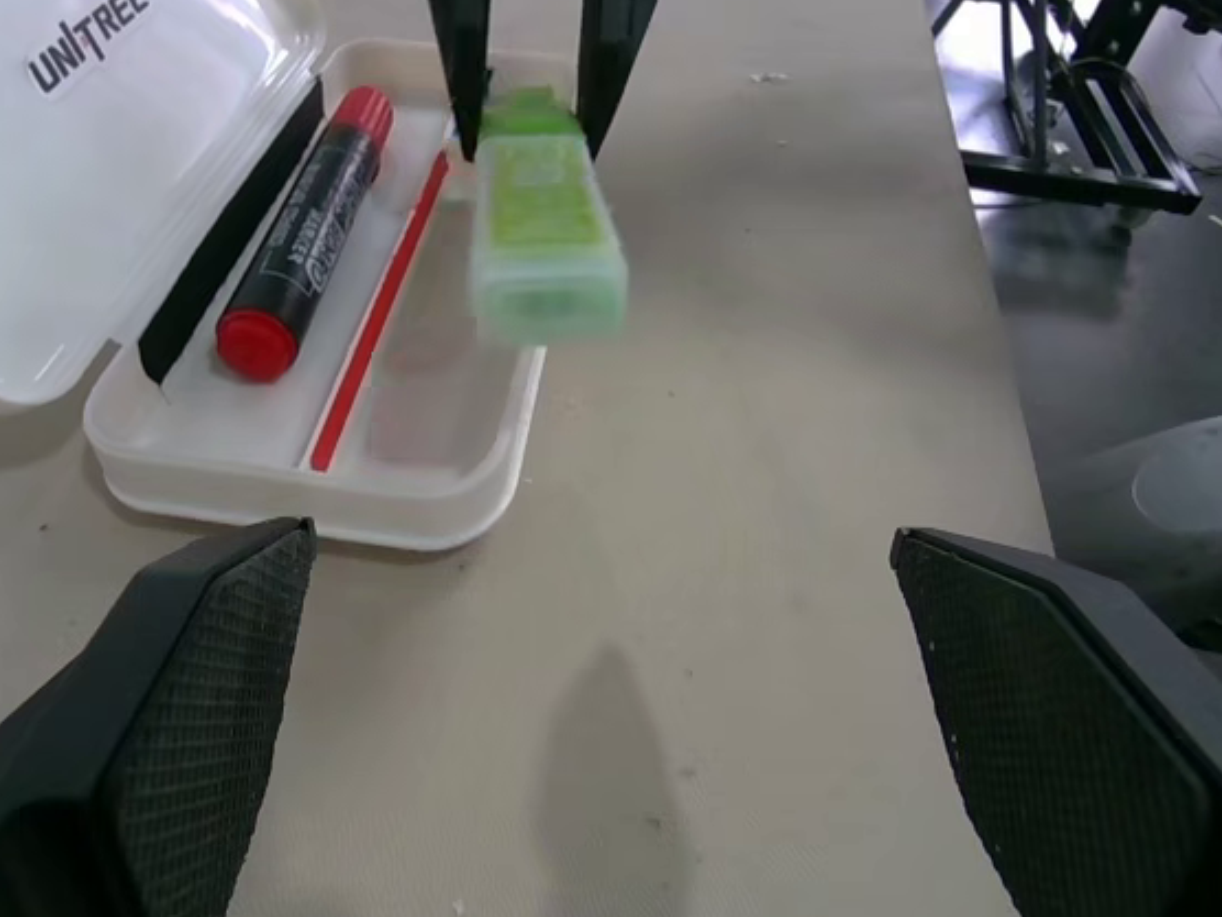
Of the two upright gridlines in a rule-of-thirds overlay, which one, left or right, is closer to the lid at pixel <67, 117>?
left

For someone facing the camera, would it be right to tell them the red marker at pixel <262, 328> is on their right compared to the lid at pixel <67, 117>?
no

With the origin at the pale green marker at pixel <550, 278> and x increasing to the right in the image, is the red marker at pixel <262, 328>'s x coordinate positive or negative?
negative

